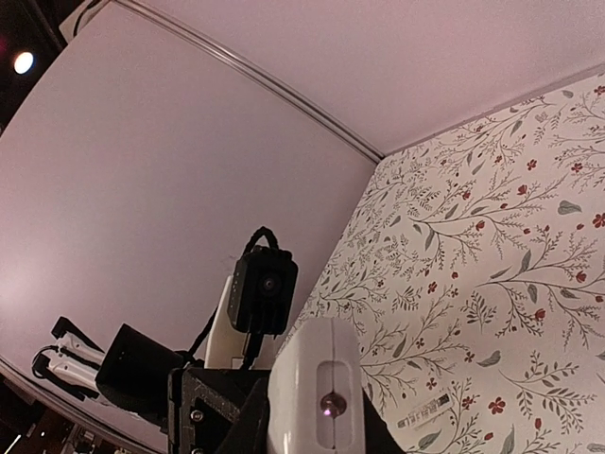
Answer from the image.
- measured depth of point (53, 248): 617 mm
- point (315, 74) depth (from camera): 710 mm
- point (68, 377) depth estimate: 300 mm
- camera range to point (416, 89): 583 mm
